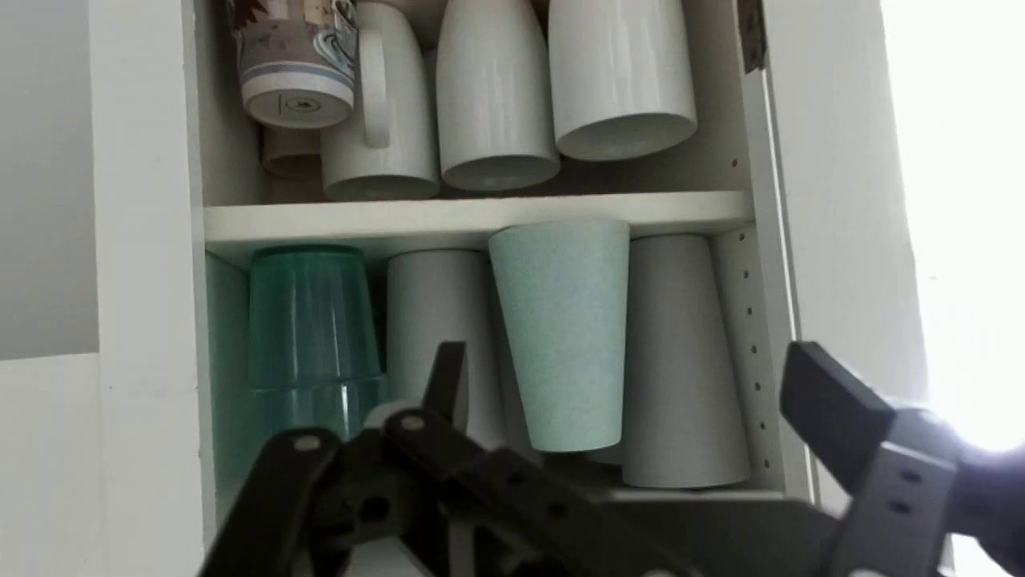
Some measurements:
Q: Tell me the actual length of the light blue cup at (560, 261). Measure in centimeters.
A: around 13.0 cm
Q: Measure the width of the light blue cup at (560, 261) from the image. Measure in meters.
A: around 0.068 m
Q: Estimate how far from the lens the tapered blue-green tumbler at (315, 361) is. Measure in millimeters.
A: around 328 mm
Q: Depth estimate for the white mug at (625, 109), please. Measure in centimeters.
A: around 36.7 cm
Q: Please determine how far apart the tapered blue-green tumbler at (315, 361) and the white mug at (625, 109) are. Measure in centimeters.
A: around 24.0 cm
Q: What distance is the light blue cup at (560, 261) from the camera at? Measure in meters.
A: around 0.328 m
